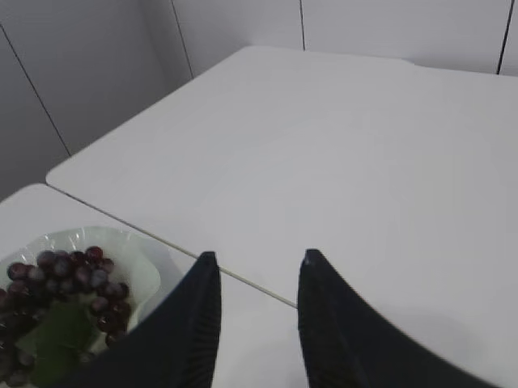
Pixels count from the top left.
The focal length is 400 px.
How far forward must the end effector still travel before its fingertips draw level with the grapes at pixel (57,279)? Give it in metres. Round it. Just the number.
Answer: 0.25
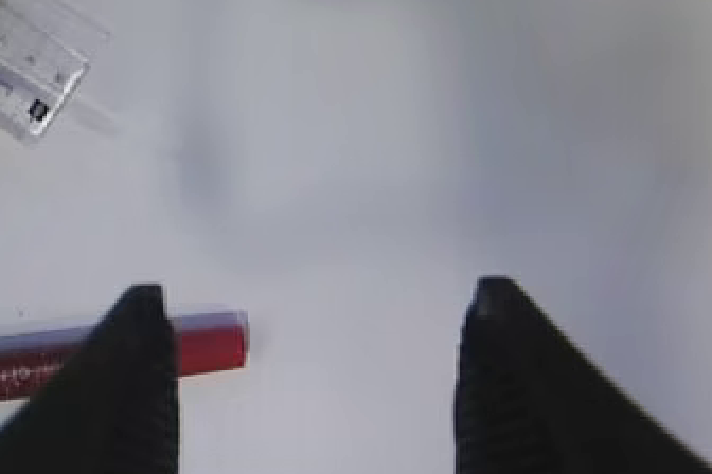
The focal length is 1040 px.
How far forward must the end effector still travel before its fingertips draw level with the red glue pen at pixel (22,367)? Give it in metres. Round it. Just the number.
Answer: 0.15
